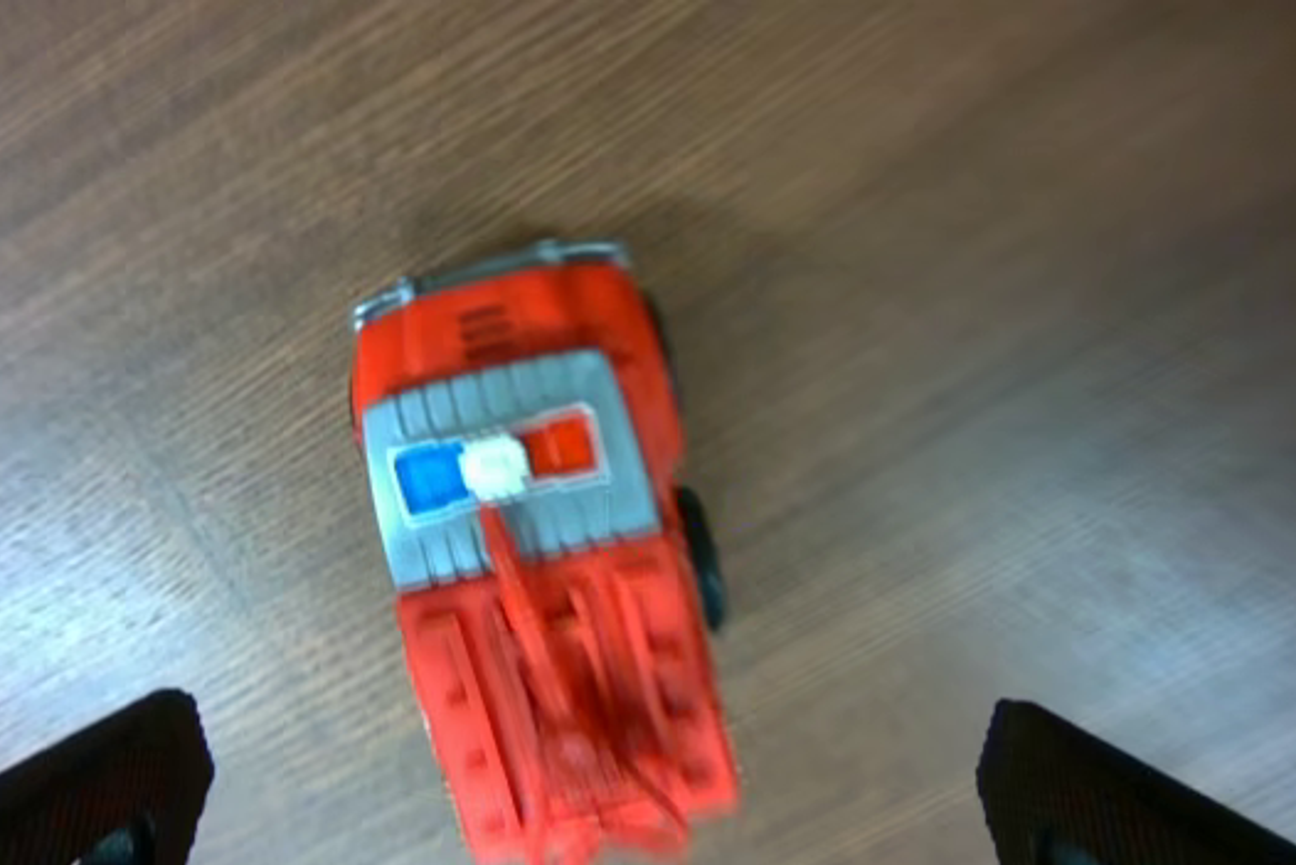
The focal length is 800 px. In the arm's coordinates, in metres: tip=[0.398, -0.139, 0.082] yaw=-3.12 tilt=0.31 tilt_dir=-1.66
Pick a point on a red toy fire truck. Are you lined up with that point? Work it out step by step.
Red toy fire truck: pixel (545, 540)
Where the gripper would land: (585, 652)
Gap right in the image: about -0.007 m
Gap up in the image: about 0.017 m
Image right, in the arm's axes = (cos(yaw), sin(yaw)) = (cos(-3.12), sin(-3.12)) = (-1.000, -0.022)
Image up, in the arm's axes = (-sin(yaw), cos(yaw)) = (0.022, -1.000)
Move = gap right * image right + gap up * image up = -0.007 * (-1.000, -0.022) + 0.017 * (0.022, -1.000) = (0.007, -0.017) m
Goal = tip + move = (0.398, -0.139) + (0.007, -0.017) = (0.405, -0.156) m
Distance to move = sqrt(0.007^2 + (-0.017)^2) = 0.018 m
Lined up (within 0.02 m)? 0.018 < 0.02, so yes
